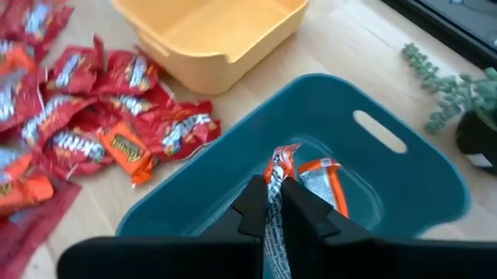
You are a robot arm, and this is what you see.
Query: With pixel columns counted from the left edge, is the candy @ (126, 148)'s column minus the centre column positive or negative?
Result: Negative.
Query: Assuming x increases rightward, does the candy @ (126, 148) have a smaller x-coordinate than the image's centre pixel?
Result: Yes.
Query: A scanner reads this picture one horizontal line at a time, beginning with the top line. Which of the candy @ (126, 148) or the reddish packet @ (26, 228) does it reach first?
Result: The candy.
Query: If the teal bin @ (406, 190) were nudged away from the picture's centre line, which way would it travel, right or left?
Result: Right.
